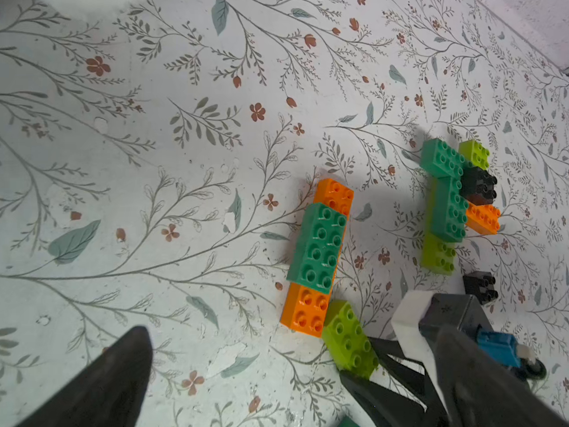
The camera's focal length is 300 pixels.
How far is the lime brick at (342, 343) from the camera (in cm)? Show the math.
Physical span: about 3.5 cm
Edges: (329, 351), (364, 332)
Span in pixels = sqrt((364 - 329)^2 + (351 - 332)^2) = 40 px
Distance = focal length * physical span / span in pixels = 300 * 3.5 / 40 = 26.2 cm
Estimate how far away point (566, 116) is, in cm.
65.1
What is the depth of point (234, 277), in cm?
24.5
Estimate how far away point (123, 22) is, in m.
0.236
